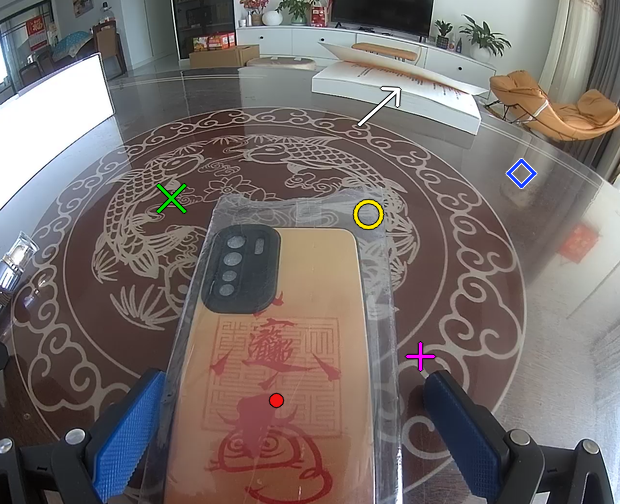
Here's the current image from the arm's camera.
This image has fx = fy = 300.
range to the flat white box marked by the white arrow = 29 cm
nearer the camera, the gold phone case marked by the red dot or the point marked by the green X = the gold phone case marked by the red dot
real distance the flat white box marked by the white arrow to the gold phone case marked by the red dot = 33 cm
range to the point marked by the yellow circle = 17 cm
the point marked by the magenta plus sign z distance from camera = 11 cm
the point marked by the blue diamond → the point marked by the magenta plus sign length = 24 cm
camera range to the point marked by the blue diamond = 24 cm
